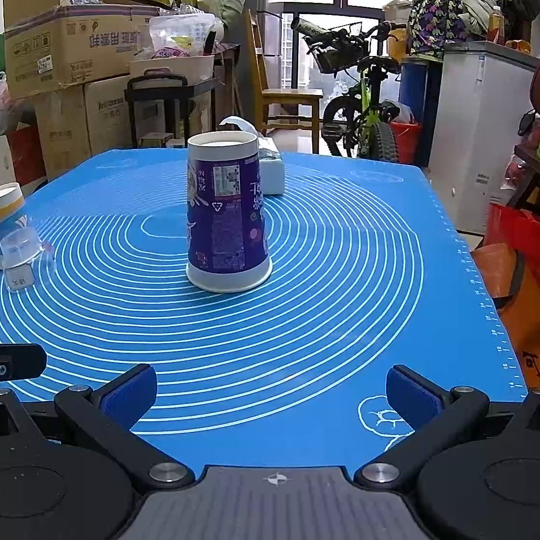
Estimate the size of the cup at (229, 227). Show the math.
True size ~ 13.6 cm
Opposite edges: (229, 131), (229, 292)
Apparent size = 292 - 131 = 161 px
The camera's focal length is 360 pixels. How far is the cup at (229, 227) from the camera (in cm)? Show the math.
Distance from the camera = focal length * true size / apparent size = 360 * 13.6 / 161 = 30.4 cm
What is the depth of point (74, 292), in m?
0.303
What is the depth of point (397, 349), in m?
0.257
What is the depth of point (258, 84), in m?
1.776
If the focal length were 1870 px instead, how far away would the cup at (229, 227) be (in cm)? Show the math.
Distance from the camera = focal length * true size / apparent size = 1870 * 13.6 / 161 = 158.0 cm
